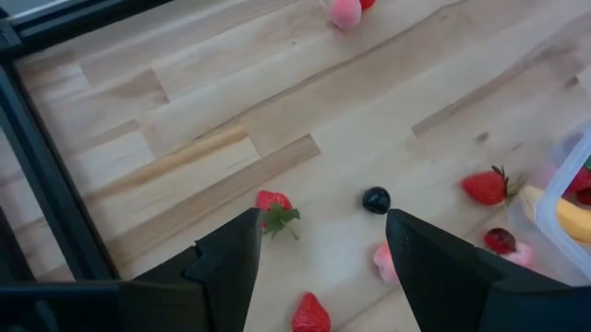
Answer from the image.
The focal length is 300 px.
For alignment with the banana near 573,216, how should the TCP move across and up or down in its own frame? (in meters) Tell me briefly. Shift 0.249 m to the right and 0.083 m down.
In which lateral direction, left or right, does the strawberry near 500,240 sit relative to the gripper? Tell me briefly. Going by the photo, right.
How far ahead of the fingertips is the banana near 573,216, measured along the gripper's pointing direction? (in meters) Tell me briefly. 0.151 m more.
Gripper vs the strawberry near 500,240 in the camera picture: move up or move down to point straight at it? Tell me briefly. Down, in its own frame.
